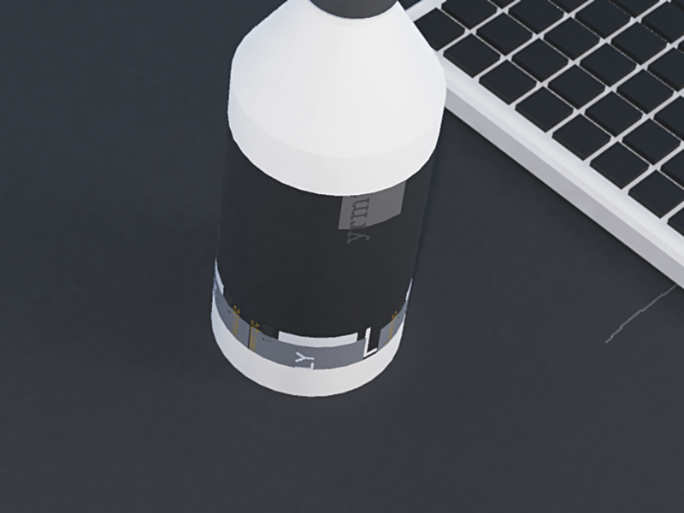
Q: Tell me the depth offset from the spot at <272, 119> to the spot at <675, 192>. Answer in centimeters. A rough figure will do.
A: Roughly 15 centimeters farther from the camera.
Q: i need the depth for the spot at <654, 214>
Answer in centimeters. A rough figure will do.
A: 81 centimeters from the camera.
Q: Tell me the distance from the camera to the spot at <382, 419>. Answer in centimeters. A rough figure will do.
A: Its depth is about 76 centimeters.
